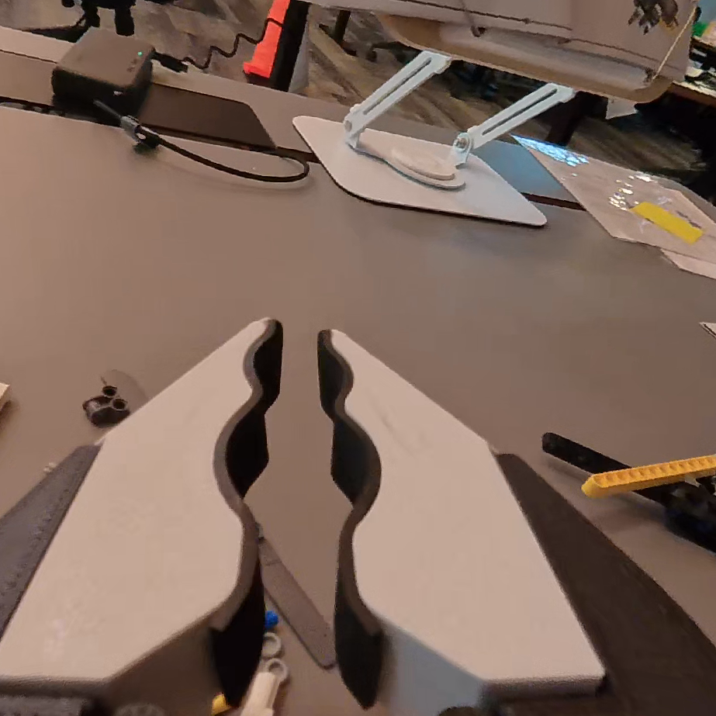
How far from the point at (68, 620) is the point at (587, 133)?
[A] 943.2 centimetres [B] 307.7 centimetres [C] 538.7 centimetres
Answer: [C]
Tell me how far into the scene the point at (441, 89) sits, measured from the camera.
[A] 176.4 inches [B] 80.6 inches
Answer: [A]
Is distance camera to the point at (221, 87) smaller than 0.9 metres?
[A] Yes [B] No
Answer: [A]
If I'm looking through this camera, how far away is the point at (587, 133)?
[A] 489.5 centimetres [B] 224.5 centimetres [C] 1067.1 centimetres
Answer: [A]
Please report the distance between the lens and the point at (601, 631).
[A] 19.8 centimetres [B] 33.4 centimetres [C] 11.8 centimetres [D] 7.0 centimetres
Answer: [D]
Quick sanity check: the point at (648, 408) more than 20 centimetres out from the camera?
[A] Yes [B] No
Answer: [A]
